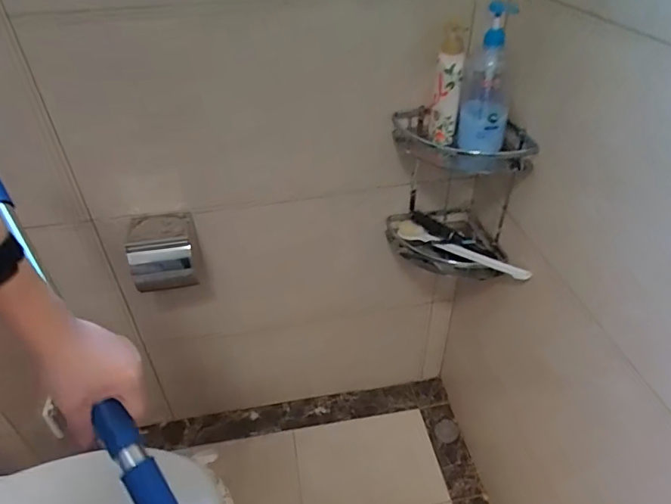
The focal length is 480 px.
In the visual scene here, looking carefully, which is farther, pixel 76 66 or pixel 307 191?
pixel 307 191

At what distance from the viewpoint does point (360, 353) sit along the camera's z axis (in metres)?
1.341

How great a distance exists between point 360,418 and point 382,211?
2.112 feet

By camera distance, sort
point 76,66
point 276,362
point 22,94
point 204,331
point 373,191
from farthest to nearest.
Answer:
point 276,362
point 204,331
point 373,191
point 22,94
point 76,66

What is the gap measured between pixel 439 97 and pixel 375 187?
0.723 ft

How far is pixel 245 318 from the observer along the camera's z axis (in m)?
1.144

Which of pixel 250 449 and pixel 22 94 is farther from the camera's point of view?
pixel 250 449

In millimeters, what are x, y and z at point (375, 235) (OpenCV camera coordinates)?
(93, -38, 1106)

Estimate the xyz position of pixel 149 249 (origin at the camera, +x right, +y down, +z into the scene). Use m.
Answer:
(-0.339, -0.005, 0.871)

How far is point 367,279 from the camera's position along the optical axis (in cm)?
120.2

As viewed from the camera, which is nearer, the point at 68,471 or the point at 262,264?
the point at 68,471

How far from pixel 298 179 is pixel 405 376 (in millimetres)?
813

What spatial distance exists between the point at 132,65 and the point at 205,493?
2.241 feet

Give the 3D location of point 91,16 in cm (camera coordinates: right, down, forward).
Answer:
(-26.2, -25.3, 51.3)

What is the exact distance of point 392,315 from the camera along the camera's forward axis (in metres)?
1.302

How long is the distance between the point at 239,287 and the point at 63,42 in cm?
59.9

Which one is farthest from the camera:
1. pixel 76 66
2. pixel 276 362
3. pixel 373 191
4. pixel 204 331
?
pixel 276 362

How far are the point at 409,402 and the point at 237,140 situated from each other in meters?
0.985

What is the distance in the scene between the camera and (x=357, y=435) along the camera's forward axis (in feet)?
4.365

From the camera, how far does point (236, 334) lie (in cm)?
116.9

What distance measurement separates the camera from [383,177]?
0.992 metres

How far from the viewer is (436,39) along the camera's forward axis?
3.262 feet

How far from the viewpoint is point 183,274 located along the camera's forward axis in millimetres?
911
